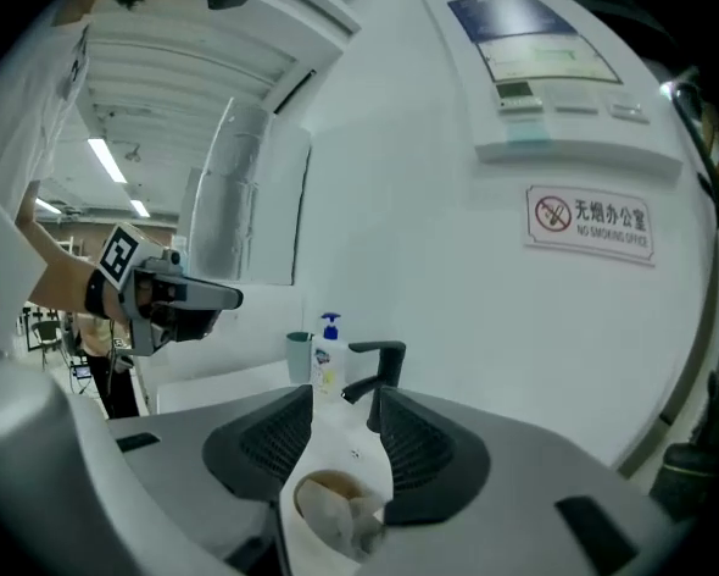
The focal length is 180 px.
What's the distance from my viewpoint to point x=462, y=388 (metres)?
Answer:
0.300
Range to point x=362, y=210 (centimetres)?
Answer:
48.7
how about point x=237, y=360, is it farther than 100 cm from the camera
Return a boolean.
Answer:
false
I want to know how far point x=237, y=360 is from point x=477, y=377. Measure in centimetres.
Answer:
59.8
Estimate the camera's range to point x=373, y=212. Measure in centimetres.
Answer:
46.5
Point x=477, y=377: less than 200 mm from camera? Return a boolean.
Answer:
false
